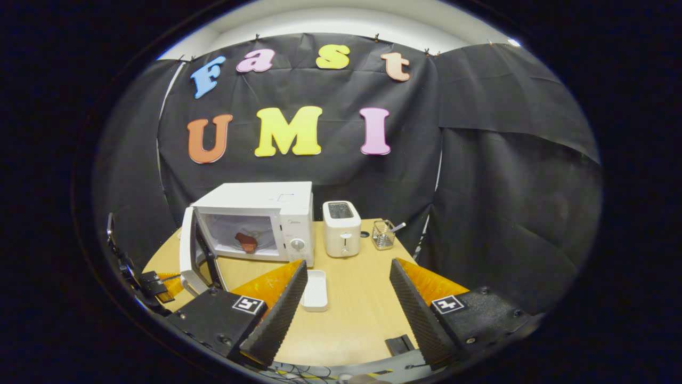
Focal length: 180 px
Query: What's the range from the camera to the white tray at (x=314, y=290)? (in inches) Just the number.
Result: 16.6
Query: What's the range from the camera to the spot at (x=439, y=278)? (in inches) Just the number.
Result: 3.6
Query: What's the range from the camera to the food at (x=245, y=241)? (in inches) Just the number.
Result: 21.4
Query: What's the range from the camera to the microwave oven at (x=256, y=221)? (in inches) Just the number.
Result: 23.7
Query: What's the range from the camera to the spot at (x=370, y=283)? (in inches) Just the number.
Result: 18.9
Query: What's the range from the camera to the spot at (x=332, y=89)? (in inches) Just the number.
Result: 30.1
